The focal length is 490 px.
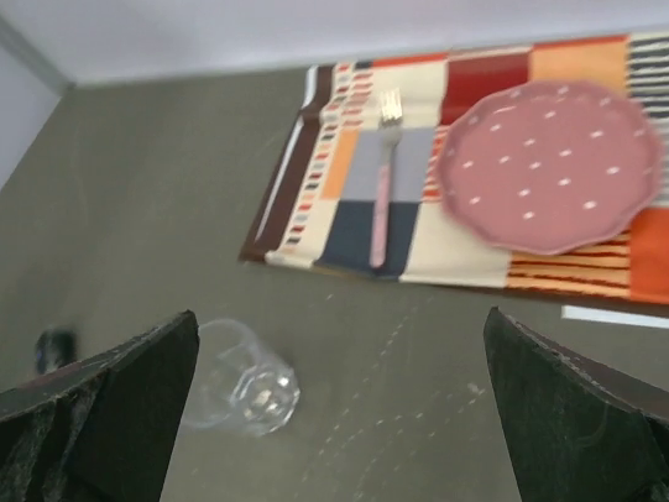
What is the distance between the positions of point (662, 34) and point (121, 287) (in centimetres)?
64.7

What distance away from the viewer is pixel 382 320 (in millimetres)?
439

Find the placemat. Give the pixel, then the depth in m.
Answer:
(366, 224), 0.495 m

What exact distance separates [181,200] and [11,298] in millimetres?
262

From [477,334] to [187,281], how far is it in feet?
1.059

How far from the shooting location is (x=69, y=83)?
909 millimetres

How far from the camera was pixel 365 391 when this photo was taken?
1.353 feet

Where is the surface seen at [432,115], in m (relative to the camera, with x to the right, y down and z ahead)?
(0.108, -0.150, 0.534)

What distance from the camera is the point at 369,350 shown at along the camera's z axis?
42.9 cm

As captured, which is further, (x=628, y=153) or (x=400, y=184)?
(x=400, y=184)

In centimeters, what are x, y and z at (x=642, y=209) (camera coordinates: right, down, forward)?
(25.8, -3.5, 39.4)

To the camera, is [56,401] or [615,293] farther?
[615,293]

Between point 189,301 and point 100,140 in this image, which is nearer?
point 189,301

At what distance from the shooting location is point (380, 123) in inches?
21.88

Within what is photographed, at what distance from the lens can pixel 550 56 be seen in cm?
50.8

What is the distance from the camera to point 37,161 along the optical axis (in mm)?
793

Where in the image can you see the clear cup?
[245, 385]

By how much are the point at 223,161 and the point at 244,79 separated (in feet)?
0.487

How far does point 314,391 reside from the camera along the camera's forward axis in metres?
0.429
